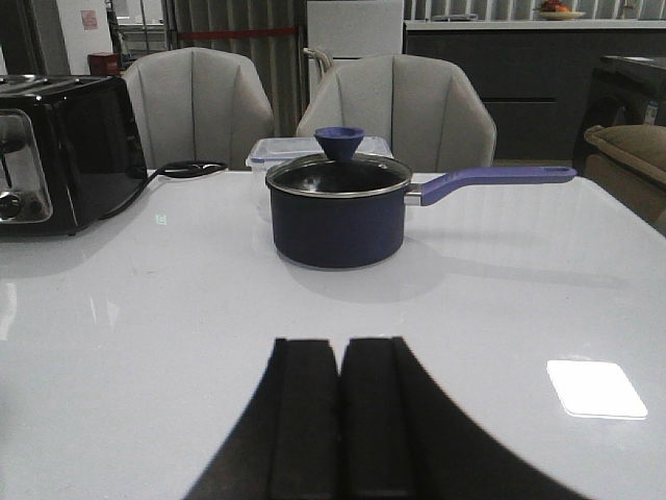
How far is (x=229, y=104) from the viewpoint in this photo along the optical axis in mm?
1493

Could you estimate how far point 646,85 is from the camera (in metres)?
1.72

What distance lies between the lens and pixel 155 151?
151.4 cm

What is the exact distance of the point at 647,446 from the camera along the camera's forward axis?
337 millimetres

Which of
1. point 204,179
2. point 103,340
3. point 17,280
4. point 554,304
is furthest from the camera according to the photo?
point 204,179

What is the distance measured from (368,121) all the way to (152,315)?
955mm

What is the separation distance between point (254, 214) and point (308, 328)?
308 millimetres

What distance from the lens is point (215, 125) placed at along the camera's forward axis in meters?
1.51

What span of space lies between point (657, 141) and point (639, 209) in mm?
196

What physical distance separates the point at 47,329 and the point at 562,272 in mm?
519

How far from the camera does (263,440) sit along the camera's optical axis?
8.3 cm

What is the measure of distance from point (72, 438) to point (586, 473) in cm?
33.2

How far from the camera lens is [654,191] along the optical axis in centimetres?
128.9

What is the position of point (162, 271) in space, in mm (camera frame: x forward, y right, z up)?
(570, -185, -37)

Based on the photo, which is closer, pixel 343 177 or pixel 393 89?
pixel 343 177

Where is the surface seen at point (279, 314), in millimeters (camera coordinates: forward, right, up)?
(486, -48, -72)

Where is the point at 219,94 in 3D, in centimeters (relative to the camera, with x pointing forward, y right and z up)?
(150.0, -32.2, 41.8)

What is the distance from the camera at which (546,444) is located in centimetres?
34.0

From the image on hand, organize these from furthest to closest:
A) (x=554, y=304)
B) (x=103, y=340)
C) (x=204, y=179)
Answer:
(x=204, y=179)
(x=554, y=304)
(x=103, y=340)

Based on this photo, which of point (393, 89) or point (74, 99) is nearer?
point (74, 99)

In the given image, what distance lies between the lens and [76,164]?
0.64 meters

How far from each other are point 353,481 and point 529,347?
1.307 ft

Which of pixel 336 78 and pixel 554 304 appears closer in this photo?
pixel 554 304
